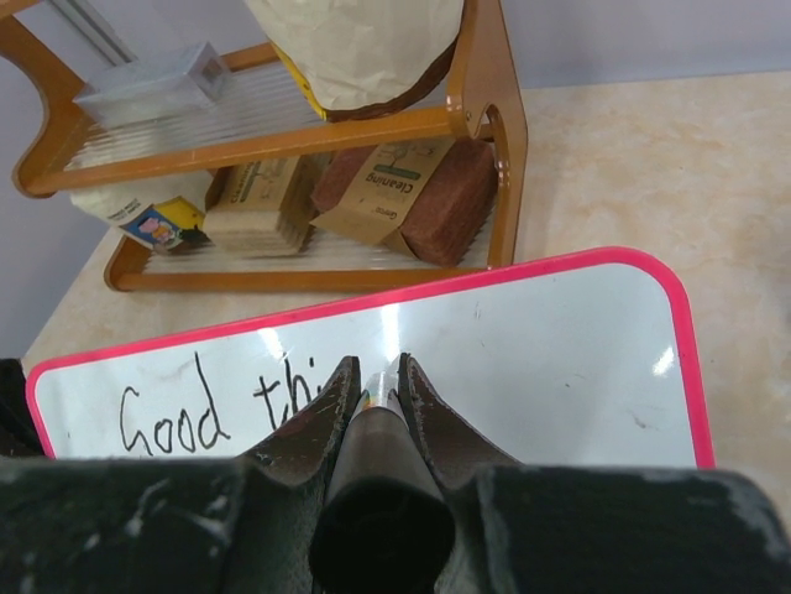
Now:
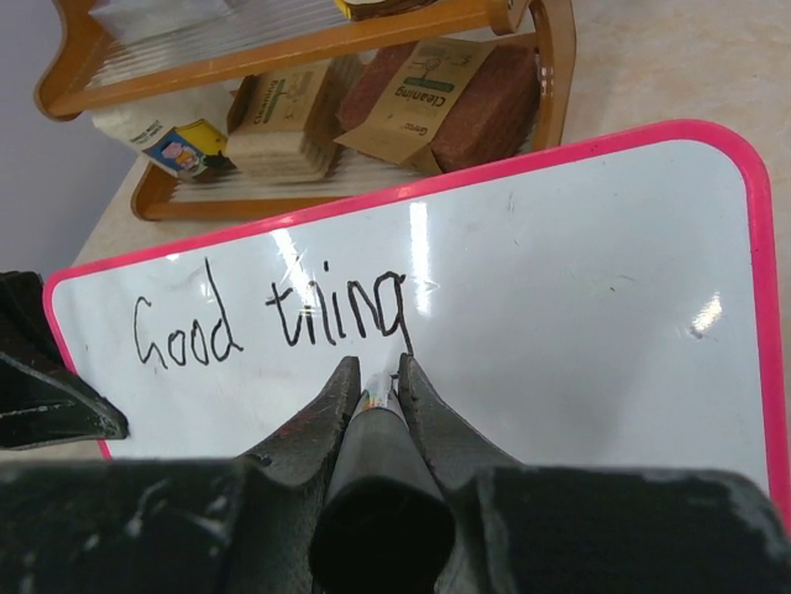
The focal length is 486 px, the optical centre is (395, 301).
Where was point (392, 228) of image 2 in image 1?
[373, 330]
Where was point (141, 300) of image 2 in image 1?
[129, 390]
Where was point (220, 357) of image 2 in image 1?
[207, 444]
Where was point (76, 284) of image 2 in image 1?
[61, 374]
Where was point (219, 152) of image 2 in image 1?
[195, 227]
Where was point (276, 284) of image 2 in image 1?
[263, 377]
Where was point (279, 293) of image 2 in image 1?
[267, 386]
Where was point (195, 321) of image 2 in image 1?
[183, 410]
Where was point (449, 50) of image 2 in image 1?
[414, 141]
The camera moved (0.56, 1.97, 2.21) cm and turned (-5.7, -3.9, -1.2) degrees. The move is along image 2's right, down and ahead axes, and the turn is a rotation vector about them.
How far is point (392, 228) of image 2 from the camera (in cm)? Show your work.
Same point in image 1: (373, 330)
Lens distortion: small
Without the rotation = (373, 330) rotated by (5.7, 3.9, 1.2) degrees = (406, 281)
Disparity in y = 281 - 228 = 53 px
Pixels from centre = 281 - 301 = -20 px
Depth = (focal length × move down - pixels from centre × move ahead) / disparity = (486 × 1.97 - (-20) × 2.21) / 53 = (957.42 - (-44.2)) / 53 = 1001.62 / 53 = 18.9 cm
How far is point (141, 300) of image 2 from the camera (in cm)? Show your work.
Same point in image 1: (129, 390)
Lens distortion: small
Without the rotation = (129, 390) rotated by (5.7, 3.9, 1.2) degrees = (172, 334)
Disparity in y = 334 - 300 = 34 px
Pixels from centre = 334 - 301 = 33 px
Depth = (focal length × move down - pixels from centre × move ahead) / disparity = (486 × 1.97 - 33 × 2.21) / 34 = (957.42 - 72.93) / 34 = 884.49 / 34 = 26.0 cm
